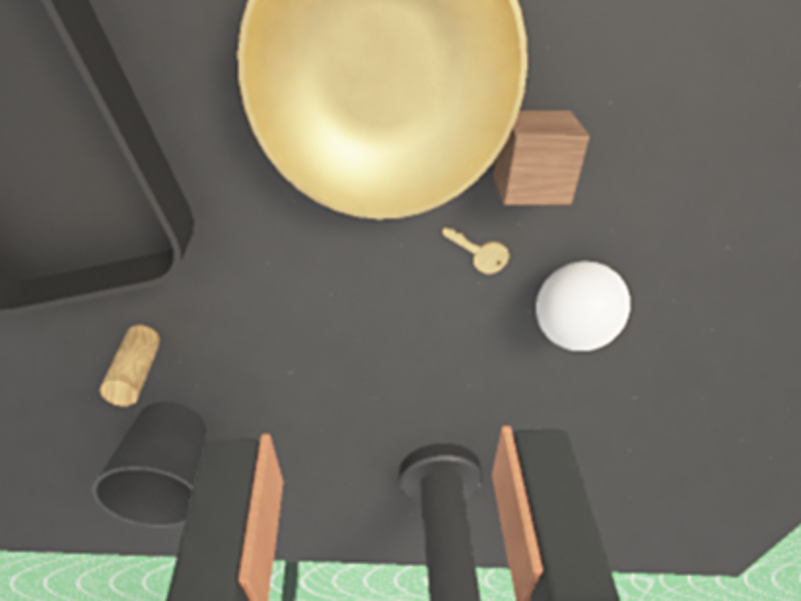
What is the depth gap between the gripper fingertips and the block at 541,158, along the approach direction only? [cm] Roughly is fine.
Approx. 25 cm
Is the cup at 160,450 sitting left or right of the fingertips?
Left
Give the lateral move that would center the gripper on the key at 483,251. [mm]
81 mm right
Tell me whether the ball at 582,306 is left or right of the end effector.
Right
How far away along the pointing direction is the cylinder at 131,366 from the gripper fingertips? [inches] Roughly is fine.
Approx. 9 in
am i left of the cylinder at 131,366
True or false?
False
